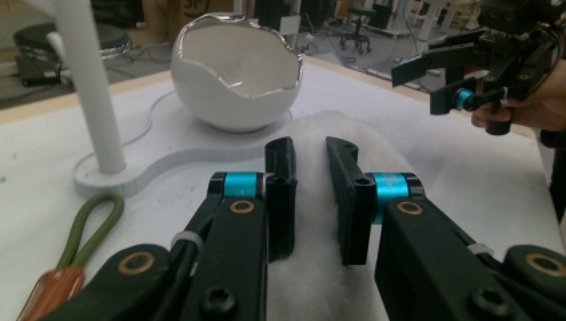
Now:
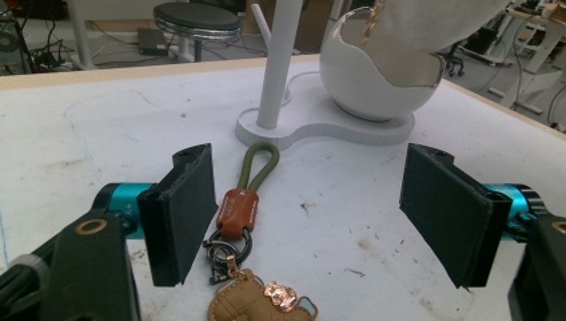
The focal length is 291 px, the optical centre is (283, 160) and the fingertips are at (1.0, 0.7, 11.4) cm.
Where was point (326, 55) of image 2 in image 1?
[175, 73]
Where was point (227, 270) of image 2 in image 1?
out of view
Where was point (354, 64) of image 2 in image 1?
[200, 81]
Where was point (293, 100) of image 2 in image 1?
[152, 129]
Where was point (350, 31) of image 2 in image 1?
[190, 44]
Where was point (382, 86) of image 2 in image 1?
[236, 98]
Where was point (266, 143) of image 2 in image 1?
[107, 194]
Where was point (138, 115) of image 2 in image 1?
out of view
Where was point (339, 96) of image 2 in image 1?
[202, 115]
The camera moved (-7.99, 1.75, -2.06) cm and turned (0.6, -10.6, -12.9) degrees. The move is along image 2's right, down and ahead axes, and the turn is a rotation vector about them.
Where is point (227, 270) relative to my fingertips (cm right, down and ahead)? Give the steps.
Same point in image 1: out of view, so can't triangulate
Depth ≈ 16.8 cm
Right of the camera = (x − centre x) × depth ÷ focal length = (227 − 283) × 16.8 ÷ 291 = -3.2 cm
Down from the camera = (y − centre y) × depth ÷ focal length = (270 − 160) × 16.8 ÷ 291 = 6.4 cm
Offset = (right, down, depth) − fingertips = (-3.2, 6.4, 16.8) − (1.0, 0.7, 11.4) = (-4.2, 5.7, 5.4) cm
Is that point where the fingertips would close? no
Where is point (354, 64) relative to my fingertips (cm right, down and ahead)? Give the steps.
Same point in image 1: (200, 81)
Lens distortion: small
Corrected for the turn = (200, 81) rotated by (-0.6, 10.6, 12.9) degrees = (274, 76)
Disparity in x = 274 − 354 = -80 px
Pixels from centre = 274 − 283 = -9 px
Depth = (focal length × move right − pixels from centre × move ahead) ÷ disparity = (291 × (-7.99) − (-9) × (-2.06)) ÷ (-80) = (-2325.09 − 18.54) ÷ (-80) = -2343.63 ÷ (-80) = 29.3 cm
Right of the camera = (x − centre x) × depth ÷ focal length = (354 − 283) × 29.3 ÷ 291 = 7.1 cm
Down from the camera = (y − centre y) × depth ÷ focal length = (64 − 160) × 29.3 ÷ 291 = -9.7 cm
Offset = (right, down, depth) − fingertips = (7.1, -9.7, 29.3) − (1.0, 0.7, 11.4) = (6.1, -10.4, 17.9) cm
Is that point where the fingertips would close? no
